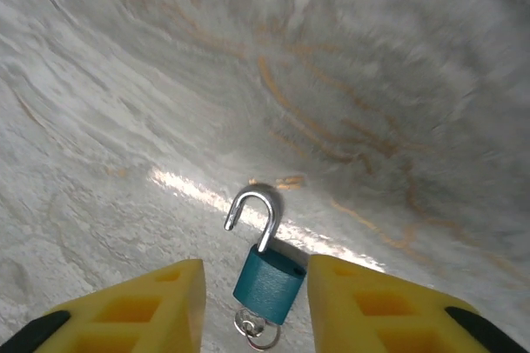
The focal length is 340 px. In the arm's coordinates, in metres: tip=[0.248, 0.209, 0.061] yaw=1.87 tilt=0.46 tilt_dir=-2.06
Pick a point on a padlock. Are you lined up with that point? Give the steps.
Padlock: at (269, 283)
Spot straight below the gripper: (294, 217)
Gap right in the image: about -0.009 m
Gap up in the image: about -0.025 m
Image right, in the arm's axes = (cos(yaw), sin(yaw)) = (cos(1.87), sin(1.87)) = (-0.295, 0.956)
Image up, in the arm's axes = (-sin(yaw), cos(yaw)) = (-0.956, -0.295)
Move = gap right * image right + gap up * image up = -0.009 * (-0.295, 0.956) + (-0.025) * (-0.956, -0.295) = (0.027, -0.001) m
Goal = tip + move = (0.248, 0.209) + (0.027, -0.001) = (0.275, 0.208) m
Distance to move = sqrt(0.027^2 + (-0.001)^2) = 0.027 m
Lined up (within 0.02 m)? 0.027 >= 0.02, so no
